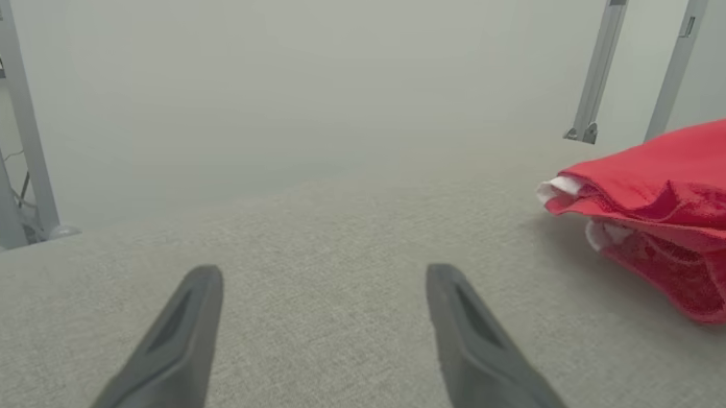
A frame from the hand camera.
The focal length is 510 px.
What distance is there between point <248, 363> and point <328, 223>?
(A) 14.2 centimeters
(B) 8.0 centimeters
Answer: A
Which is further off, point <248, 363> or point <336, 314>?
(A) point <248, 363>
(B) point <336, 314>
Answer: B
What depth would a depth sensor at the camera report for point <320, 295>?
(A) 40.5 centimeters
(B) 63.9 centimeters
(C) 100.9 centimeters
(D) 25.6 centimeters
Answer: D
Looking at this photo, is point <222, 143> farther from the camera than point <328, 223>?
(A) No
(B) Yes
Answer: B
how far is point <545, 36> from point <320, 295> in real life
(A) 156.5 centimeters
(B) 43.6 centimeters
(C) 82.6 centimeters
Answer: C
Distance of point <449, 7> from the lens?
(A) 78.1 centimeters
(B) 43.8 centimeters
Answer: A
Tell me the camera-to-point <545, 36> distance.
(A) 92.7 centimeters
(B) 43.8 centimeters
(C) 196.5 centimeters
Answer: A
